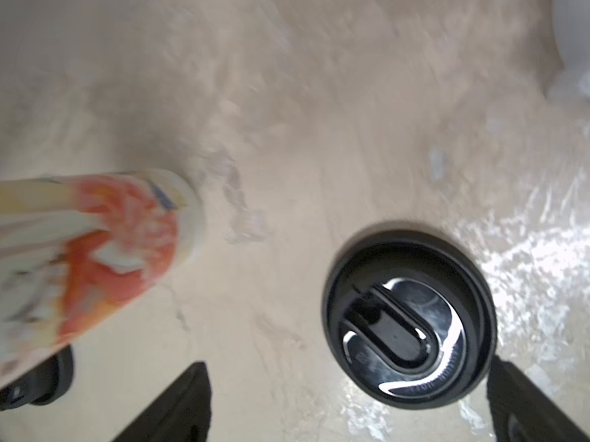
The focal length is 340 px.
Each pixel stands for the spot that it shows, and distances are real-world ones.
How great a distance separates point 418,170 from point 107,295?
14.8 cm

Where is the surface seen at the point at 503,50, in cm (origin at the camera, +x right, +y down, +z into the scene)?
(8.9, -6.8, 12.9)

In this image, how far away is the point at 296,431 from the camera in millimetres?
229

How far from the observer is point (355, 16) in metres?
0.153

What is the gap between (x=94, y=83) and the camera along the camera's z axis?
0.761 feet

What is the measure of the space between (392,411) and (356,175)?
127 mm

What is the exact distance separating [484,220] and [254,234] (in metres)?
0.125

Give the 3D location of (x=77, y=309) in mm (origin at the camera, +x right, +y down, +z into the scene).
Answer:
(-82, 31, 152)

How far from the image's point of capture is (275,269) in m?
0.207

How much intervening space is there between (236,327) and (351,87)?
15.3 cm

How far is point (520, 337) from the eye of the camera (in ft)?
0.509

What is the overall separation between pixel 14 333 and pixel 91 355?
186 millimetres

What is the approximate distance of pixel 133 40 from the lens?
0.212 metres

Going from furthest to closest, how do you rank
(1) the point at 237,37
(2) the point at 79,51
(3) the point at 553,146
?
1. (2) the point at 79,51
2. (1) the point at 237,37
3. (3) the point at 553,146

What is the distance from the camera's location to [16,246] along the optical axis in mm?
134

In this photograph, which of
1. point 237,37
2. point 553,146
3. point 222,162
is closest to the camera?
point 553,146

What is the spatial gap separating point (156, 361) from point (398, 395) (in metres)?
0.175

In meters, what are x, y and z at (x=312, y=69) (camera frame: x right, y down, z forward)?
(0.010, -0.072, 0.168)

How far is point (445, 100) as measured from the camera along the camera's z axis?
0.474 feet

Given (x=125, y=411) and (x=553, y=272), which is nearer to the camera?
(x=553, y=272)

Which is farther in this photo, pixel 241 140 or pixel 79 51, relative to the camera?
pixel 79 51

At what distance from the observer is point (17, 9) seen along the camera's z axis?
245 millimetres

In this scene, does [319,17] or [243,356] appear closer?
[319,17]
